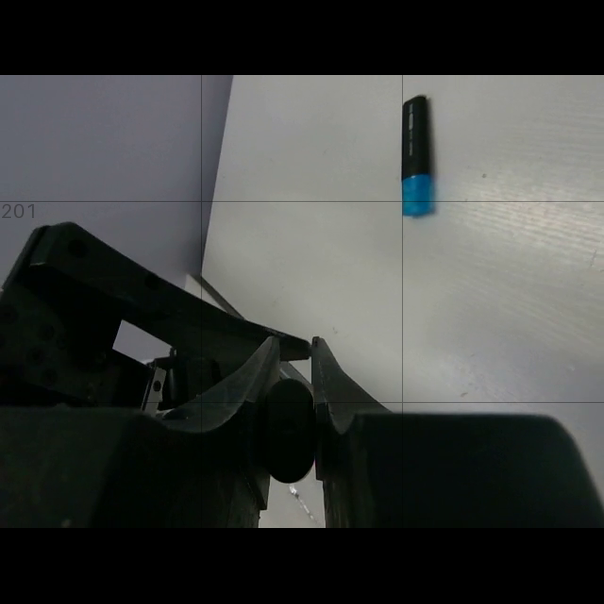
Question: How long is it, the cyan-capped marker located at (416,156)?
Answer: 0.105 m

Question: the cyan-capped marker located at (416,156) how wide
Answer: 0.025 m

